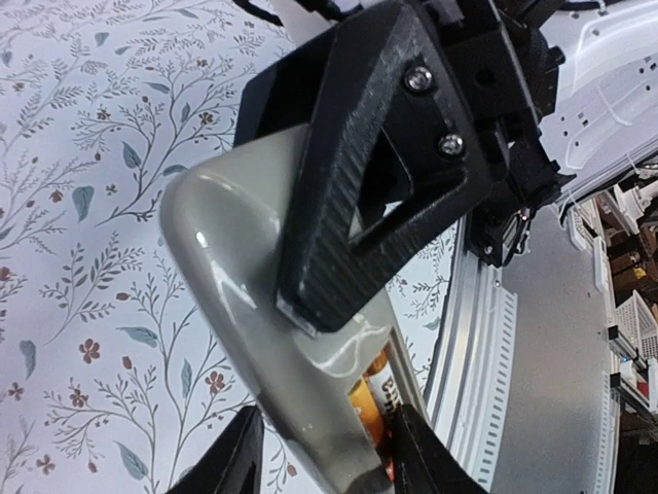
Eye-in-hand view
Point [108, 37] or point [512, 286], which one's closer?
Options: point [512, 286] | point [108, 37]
point [108, 37]
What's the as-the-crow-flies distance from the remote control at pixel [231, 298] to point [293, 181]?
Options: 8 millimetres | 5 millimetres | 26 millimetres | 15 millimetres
26 millimetres
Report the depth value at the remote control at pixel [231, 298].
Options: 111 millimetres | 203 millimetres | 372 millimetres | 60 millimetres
60 millimetres
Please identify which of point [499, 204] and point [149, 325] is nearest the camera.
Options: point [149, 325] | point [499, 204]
point [149, 325]
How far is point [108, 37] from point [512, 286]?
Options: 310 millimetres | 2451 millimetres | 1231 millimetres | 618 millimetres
618 millimetres
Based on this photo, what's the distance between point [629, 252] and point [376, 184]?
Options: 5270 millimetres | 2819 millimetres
2819 millimetres
